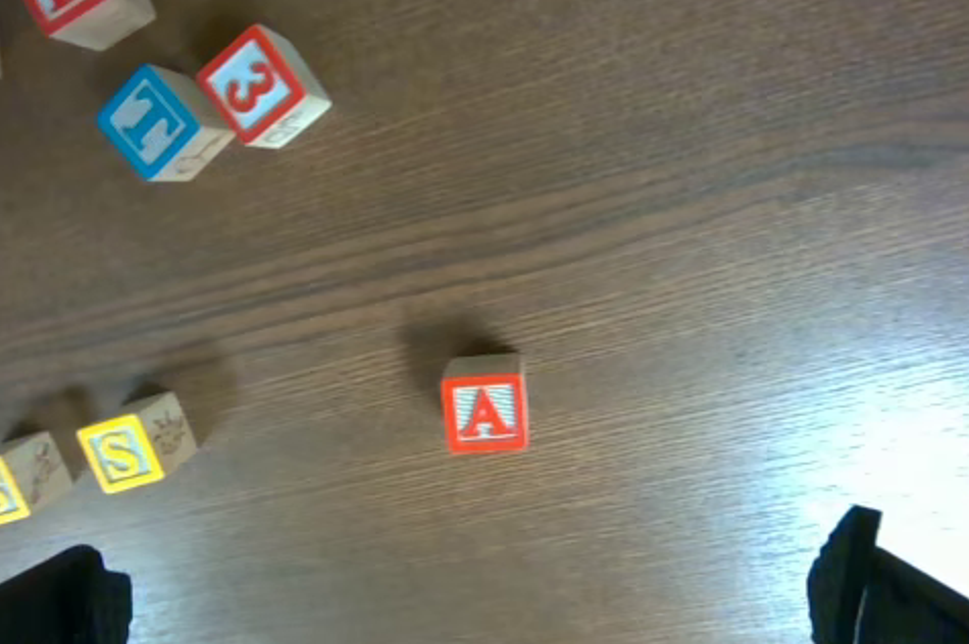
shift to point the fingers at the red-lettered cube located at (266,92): left: 6.1 cm; up: 5.6 cm
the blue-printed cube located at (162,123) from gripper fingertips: 21.3 cm
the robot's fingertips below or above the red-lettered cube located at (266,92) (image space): below
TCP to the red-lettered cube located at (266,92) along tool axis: 17.8 cm
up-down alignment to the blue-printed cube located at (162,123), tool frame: up: 4.5 cm
